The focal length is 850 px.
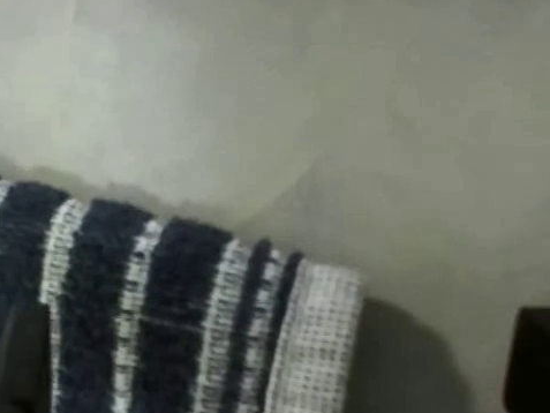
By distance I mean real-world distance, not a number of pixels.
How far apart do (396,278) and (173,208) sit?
5.3cm

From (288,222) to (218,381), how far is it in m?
0.042

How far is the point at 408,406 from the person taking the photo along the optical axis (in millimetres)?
190

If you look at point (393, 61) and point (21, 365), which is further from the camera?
point (393, 61)

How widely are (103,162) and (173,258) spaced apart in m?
0.040

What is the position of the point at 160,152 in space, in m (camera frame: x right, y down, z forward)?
(-0.027, -0.013, 0.201)

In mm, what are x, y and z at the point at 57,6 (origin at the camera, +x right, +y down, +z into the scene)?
(-54, -50, 207)

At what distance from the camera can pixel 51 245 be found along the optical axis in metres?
0.183

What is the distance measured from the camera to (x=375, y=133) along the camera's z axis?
19.5 cm

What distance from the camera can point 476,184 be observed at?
19.1 centimetres

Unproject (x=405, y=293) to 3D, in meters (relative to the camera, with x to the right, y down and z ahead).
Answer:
(0.028, 0.019, 0.192)

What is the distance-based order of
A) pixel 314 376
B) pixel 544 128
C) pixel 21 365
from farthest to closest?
pixel 544 128 → pixel 314 376 → pixel 21 365

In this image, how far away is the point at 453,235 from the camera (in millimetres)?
191

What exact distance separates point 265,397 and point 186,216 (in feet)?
0.163

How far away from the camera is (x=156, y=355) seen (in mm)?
176

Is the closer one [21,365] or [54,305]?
[21,365]

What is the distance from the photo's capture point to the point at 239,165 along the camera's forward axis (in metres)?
0.198

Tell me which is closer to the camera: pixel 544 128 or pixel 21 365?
pixel 21 365

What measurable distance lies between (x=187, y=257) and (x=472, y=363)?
65 mm

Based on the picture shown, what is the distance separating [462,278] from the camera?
0.625 feet

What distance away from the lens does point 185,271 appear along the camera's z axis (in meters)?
0.176

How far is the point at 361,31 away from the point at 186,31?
0.040 m

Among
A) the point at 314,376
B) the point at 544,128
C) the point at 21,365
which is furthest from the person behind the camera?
the point at 544,128
